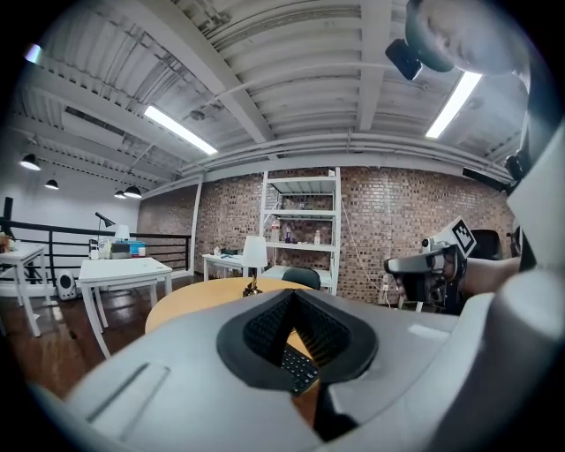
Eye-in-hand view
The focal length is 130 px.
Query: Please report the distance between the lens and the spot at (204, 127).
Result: It's about 1946mm away.
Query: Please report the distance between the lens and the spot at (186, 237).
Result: It's about 2835mm away.
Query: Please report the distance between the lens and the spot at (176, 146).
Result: It's about 2138mm away.
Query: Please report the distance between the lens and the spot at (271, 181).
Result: It's about 1755mm away.
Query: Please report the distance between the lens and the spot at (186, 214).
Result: It's about 3293mm away.
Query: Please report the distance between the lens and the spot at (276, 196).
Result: It's about 2470mm away.
